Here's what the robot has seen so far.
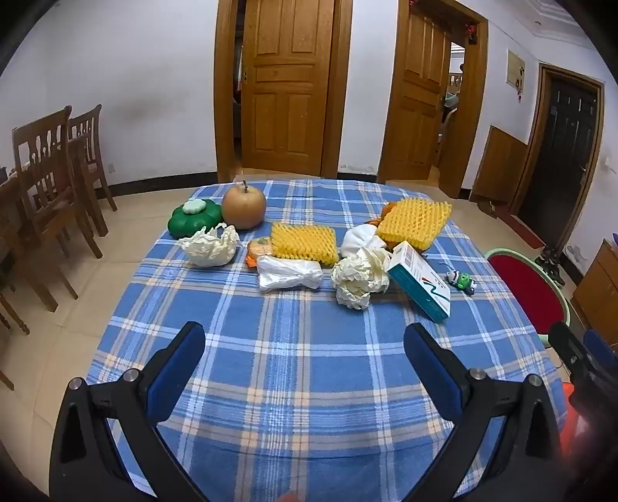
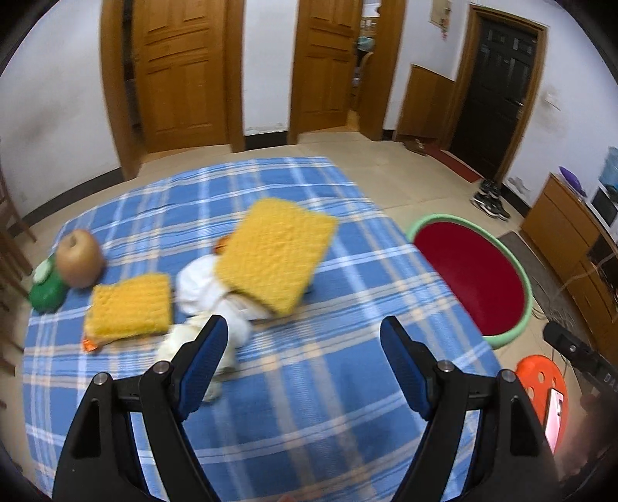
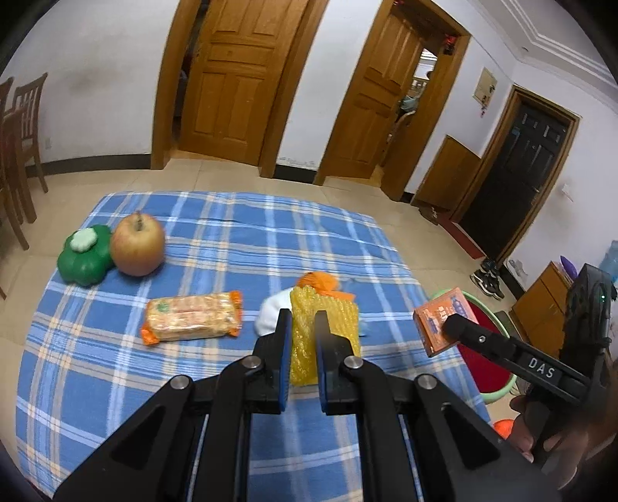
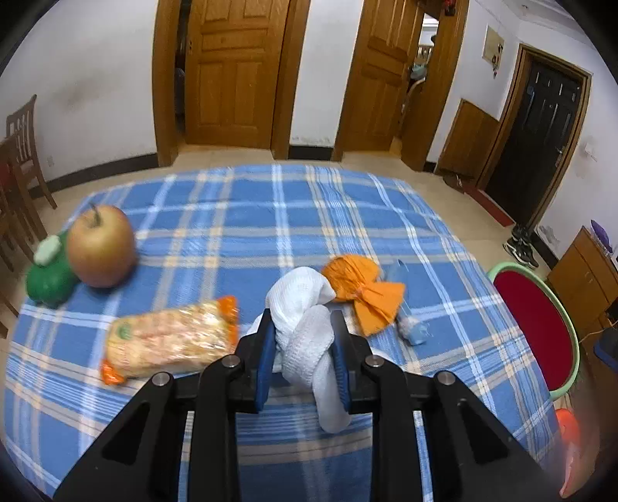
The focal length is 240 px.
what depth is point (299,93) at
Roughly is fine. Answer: approx. 1.34 metres
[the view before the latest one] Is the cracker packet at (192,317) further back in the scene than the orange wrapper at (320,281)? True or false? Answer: false
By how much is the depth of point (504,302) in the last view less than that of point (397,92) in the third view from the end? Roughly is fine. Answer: 1.53 metres
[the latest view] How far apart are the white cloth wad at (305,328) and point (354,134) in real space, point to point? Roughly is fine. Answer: approx. 2.22 metres
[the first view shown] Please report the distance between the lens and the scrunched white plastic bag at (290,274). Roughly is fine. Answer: approx. 0.25 metres
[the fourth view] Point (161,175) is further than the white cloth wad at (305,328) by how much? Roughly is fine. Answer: approx. 1.27 metres
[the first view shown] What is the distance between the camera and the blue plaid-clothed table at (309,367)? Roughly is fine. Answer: approx. 0.19 metres
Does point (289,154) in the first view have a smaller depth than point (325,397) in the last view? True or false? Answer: false
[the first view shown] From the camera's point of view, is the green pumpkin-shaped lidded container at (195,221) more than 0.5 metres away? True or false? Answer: false
